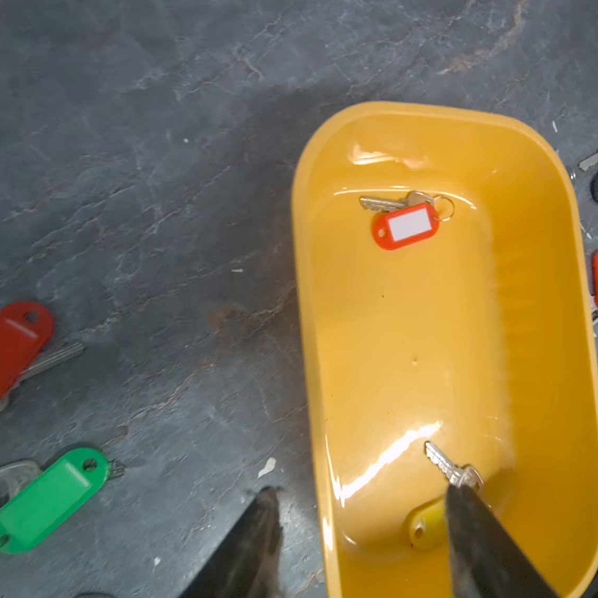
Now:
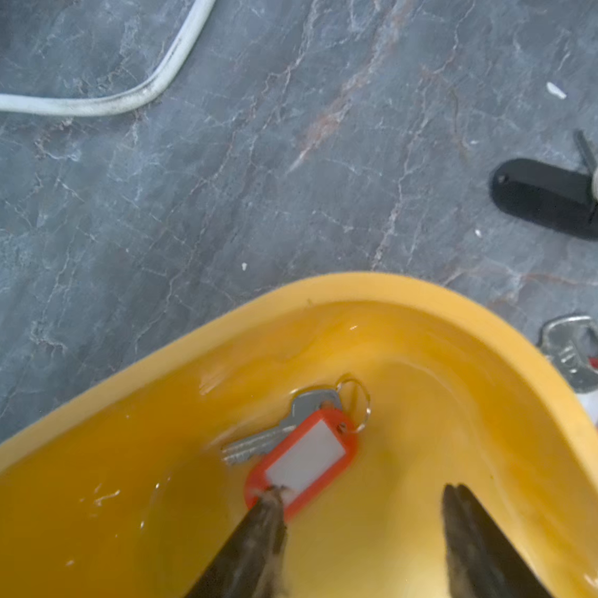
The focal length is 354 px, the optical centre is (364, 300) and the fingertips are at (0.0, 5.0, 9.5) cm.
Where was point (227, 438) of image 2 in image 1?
[365, 193]
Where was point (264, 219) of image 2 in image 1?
[416, 89]
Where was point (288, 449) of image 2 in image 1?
[403, 214]
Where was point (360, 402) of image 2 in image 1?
[448, 209]
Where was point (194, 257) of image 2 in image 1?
[370, 81]
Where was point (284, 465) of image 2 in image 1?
[398, 222]
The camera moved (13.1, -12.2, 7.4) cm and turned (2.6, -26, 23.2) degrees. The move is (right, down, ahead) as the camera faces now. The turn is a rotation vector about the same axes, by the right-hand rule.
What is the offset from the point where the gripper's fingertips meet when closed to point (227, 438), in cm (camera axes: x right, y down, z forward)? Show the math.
Same point in image 1: (365, 193)
Lens distortion: small
Corrected for the turn = (365, 193) rotated by (-2.6, 26, -23.2) degrees = (487, 177)
Parallax in y = 177 - 438 = -261 px
Pixels from centre = 177 - 300 = -123 px
Depth = (focal length * move down - pixels from centre * move ahead) / parallax = (354 * (-12.2) - (-123) * 7.4) / (-261) = (-4318.8 - (-910.2)) / (-261) = -3408.6 / (-261) = 13.1 cm
Right of the camera ≈ -5.1 cm
Down from the camera ≈ 4.8 cm
Offset = (right, down, depth) - fingertips = (-5.1, 4.8, 13.1) - (0.0, 5.0, 9.5) = (-5.1, -0.2, 3.6) cm
Between the fingers? no
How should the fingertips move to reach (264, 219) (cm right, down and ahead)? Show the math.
Same point in image 1: (416, 89)
Lens distortion: small
Corrected for the turn = (416, 89) rotated by (-2.6, 26, -23.2) degrees = (493, 48)
Parallax in x = 493 - 264 = 229 px
Pixels from centre = 493 - 364 = 129 px
Depth = (focal length * move right - pixels from centre * move ahead) / parallax = (354 * 13.1 - 129 * 7.4) / 229 = (4637.4 - 954.6) / 229 = 3682.8 / 229 = 16.1 cm
Right of the camera ≈ -4.6 cm
Down from the camera ≈ -3.5 cm
Offset = (right, down, depth) - fingertips = (-4.6, -3.5, 16.1) - (0.0, 5.0, 9.5) = (-4.6, -8.5, 6.6) cm
Between the fingers? no
